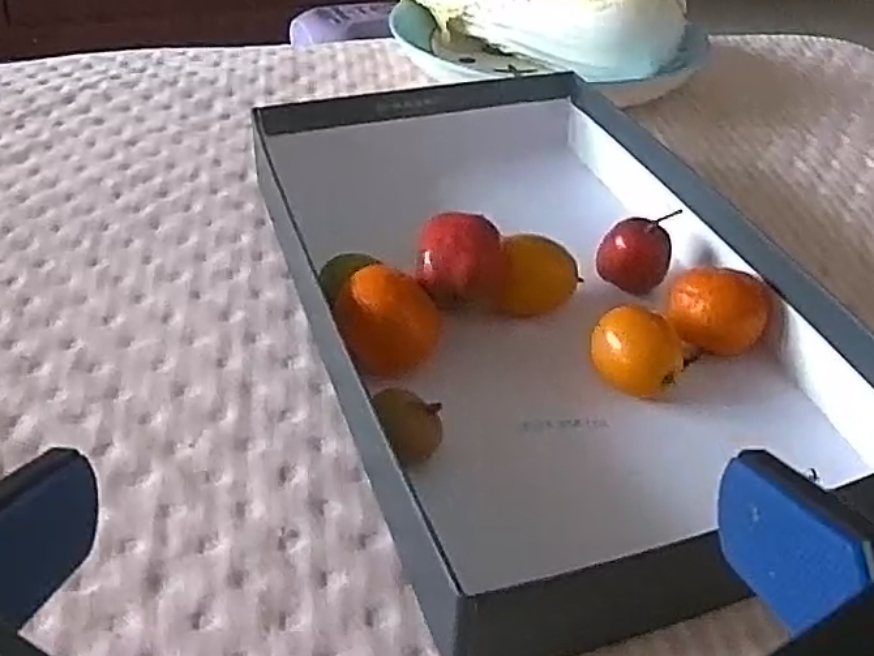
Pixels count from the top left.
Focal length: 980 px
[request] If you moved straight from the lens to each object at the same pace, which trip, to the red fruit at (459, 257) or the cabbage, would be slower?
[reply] the cabbage
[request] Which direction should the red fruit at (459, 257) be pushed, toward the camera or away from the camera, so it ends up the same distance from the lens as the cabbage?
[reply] away from the camera
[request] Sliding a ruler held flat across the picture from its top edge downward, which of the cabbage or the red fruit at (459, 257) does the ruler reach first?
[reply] the cabbage
